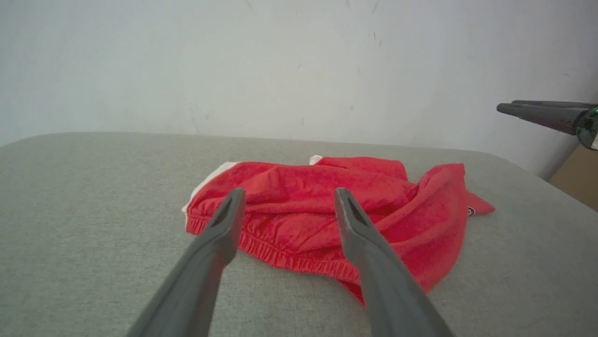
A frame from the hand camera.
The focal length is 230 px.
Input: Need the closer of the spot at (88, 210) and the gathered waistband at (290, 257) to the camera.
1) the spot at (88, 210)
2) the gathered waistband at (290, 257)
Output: 2) the gathered waistband at (290, 257)
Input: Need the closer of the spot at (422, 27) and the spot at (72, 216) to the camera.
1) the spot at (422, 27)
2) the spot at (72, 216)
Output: 2) the spot at (72, 216)
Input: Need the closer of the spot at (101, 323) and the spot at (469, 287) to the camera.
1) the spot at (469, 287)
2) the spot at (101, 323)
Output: 2) the spot at (101, 323)
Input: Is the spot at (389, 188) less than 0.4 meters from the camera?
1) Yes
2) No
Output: 1) Yes
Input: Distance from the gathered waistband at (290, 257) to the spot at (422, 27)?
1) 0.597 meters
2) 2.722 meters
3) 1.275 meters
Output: 1) 0.597 meters
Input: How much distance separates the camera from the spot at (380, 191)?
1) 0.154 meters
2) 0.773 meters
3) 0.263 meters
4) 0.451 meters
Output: 3) 0.263 meters
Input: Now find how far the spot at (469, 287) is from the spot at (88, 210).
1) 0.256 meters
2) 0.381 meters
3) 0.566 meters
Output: 2) 0.381 meters
